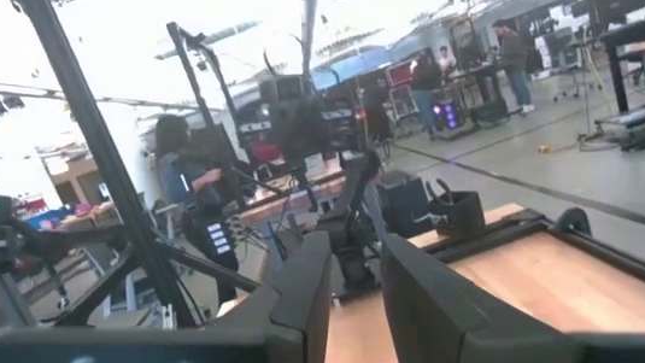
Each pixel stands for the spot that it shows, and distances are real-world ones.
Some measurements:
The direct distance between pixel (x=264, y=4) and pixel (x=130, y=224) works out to 3998 mm.
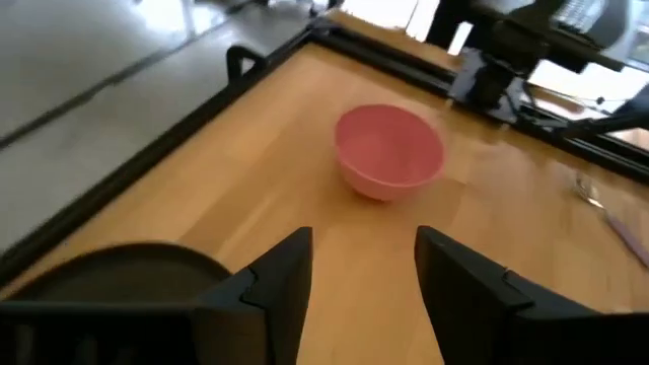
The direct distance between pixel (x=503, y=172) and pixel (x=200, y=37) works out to 2055 mm.
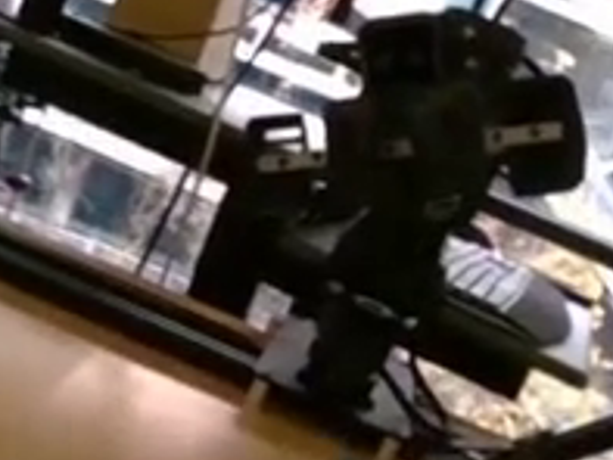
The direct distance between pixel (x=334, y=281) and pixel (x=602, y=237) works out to 2685 mm.
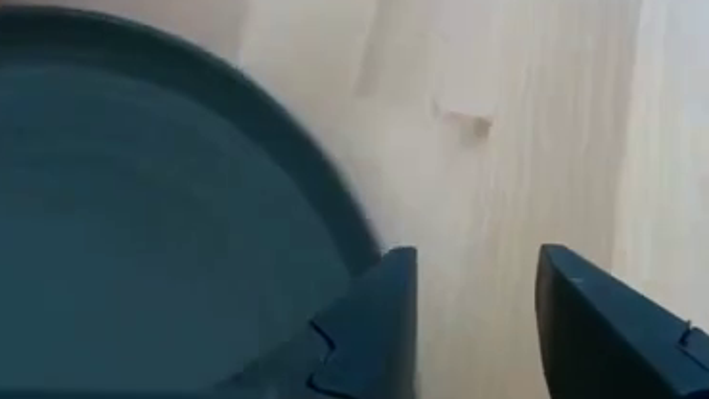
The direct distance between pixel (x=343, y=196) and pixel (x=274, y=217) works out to 25 mm.
